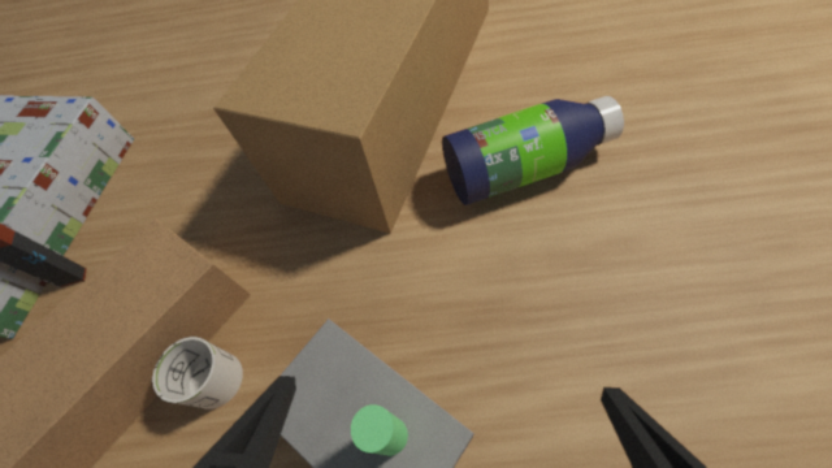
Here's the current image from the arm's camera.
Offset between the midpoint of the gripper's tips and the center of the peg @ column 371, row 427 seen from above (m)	0.032
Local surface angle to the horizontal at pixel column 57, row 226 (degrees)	90
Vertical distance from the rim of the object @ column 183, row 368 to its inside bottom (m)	0.030
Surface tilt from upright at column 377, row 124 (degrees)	1
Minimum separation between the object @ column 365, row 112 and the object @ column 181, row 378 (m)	0.106
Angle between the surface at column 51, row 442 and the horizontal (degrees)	90
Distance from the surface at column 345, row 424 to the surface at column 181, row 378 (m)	0.108
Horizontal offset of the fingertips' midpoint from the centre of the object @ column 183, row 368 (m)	0.145
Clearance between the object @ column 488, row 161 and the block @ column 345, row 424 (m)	0.110
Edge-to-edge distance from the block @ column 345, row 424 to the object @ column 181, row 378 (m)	0.028
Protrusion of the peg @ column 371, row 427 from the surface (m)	0.044
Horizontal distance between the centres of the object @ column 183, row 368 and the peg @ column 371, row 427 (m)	0.115
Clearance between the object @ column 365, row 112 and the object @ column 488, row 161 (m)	0.017
